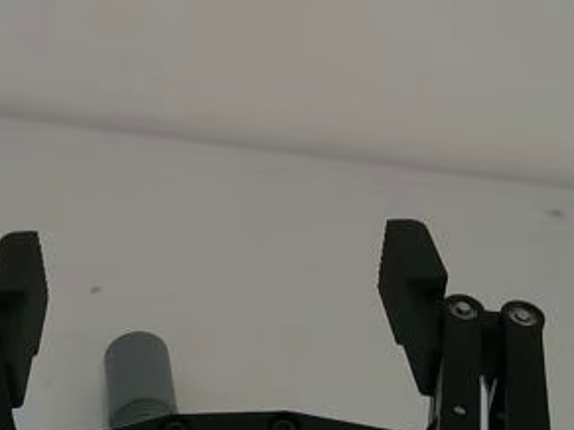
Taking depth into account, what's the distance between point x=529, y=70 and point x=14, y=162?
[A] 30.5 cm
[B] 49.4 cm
A
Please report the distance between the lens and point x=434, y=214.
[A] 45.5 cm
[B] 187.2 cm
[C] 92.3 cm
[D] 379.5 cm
A
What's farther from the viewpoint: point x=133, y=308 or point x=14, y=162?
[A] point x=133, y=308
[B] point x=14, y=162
B
